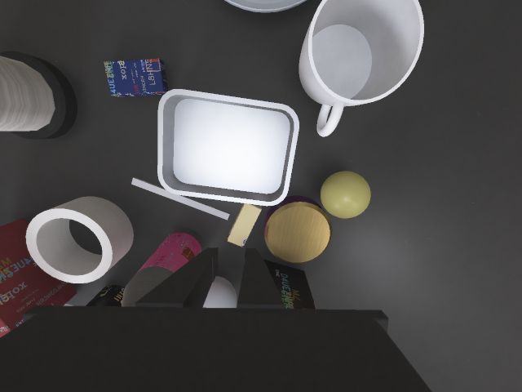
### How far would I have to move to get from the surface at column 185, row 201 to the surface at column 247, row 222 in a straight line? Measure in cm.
8.7

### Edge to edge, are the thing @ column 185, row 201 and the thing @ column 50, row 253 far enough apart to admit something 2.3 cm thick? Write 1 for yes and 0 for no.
1

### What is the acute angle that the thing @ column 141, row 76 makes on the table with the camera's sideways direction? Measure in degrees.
3

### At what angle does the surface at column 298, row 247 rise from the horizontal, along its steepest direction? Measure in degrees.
0

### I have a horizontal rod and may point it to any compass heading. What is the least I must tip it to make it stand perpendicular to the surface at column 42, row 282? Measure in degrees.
0

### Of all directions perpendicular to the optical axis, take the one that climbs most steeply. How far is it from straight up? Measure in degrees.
74

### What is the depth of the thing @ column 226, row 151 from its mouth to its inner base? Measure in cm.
3.3

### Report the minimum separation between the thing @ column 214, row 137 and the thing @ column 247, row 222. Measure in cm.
0.4

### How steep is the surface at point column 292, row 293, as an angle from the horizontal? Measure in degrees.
90

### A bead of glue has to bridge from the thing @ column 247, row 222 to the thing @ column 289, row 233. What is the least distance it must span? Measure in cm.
1.1

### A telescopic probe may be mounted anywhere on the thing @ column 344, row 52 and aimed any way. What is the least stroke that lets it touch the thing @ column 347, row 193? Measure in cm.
4.8

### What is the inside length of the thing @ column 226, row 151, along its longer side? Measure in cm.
13.8

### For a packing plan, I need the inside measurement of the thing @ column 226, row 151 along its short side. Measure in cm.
10.2

